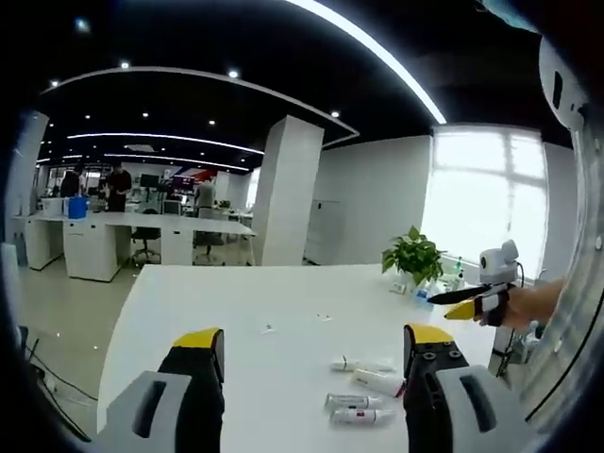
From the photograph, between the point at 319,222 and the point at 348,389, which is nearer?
the point at 348,389

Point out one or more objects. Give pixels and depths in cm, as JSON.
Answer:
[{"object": "green plant", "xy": [411, 254], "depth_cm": 95.9}, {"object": "white table", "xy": [236, 312], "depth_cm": 60.1}]

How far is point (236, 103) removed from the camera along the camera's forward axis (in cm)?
259.9

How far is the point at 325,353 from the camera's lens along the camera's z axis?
1.563ft

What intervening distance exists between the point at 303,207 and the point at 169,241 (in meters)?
1.971

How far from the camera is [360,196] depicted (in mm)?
3185

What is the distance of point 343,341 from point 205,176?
597.0 cm

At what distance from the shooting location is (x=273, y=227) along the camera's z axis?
2856 millimetres

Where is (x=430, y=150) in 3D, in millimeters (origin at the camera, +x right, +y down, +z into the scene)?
(1642, -1224, 2192)

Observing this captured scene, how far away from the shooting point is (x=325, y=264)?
376.4 centimetres

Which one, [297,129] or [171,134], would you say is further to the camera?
[171,134]

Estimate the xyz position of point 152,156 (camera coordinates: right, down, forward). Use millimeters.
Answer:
(-4856, -2546, 4249)

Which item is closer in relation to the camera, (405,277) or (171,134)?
(405,277)

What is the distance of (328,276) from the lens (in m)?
1.181

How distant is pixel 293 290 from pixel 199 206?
355.1 centimetres

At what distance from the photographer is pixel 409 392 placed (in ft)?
0.205

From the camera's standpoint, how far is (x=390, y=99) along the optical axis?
1.996 metres

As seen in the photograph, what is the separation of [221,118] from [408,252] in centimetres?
394.0
